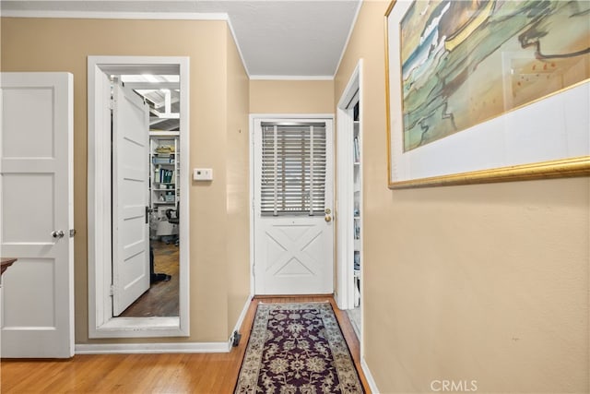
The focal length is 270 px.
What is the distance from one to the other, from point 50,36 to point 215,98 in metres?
1.31

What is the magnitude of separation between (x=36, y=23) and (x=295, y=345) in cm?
316

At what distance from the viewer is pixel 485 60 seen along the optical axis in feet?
2.26

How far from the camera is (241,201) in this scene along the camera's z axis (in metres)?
2.69

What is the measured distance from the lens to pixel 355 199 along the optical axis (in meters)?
3.24

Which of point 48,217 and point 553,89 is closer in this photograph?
point 553,89

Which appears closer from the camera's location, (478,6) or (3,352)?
(478,6)

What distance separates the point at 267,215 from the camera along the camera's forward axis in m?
3.19

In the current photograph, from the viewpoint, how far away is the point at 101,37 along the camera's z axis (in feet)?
6.63

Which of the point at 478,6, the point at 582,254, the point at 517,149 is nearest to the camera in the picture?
the point at 582,254

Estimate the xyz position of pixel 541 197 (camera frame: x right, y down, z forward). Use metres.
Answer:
(0.52, 0.00, 0.56)

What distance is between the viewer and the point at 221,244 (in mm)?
2078

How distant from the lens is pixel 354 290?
2885 millimetres

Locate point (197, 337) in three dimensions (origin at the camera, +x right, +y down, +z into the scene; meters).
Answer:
(-0.75, 1.08, 2.05)

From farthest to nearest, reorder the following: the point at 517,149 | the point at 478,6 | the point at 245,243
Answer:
the point at 245,243 > the point at 478,6 > the point at 517,149

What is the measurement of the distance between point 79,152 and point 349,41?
2.35m

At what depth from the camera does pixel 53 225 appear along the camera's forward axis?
1941 mm

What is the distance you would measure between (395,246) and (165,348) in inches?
74.9

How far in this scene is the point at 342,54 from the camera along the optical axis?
2.59 metres

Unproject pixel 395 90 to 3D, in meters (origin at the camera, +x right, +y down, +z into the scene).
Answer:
(0.48, -0.51, 1.27)

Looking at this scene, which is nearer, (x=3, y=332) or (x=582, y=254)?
(x=582, y=254)

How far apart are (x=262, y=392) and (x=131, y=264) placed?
1.70 m

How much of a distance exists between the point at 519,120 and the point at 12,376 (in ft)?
9.77
